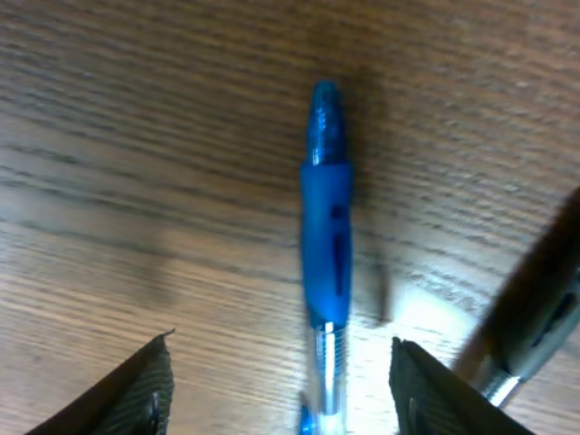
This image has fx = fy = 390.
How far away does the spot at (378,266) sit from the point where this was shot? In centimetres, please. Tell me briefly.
Roughly 10.2 cm from the viewpoint.

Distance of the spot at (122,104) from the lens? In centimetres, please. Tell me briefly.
9.1 cm from the camera.

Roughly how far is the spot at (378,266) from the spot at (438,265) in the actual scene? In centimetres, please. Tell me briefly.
About 1.5 cm, straight-line.

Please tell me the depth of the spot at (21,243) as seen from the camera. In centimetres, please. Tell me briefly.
I'd estimate 10.4 cm.

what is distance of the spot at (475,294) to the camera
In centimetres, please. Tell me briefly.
10.4 cm or so.

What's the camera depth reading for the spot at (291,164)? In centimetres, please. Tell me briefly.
The depth is 9.4 cm.

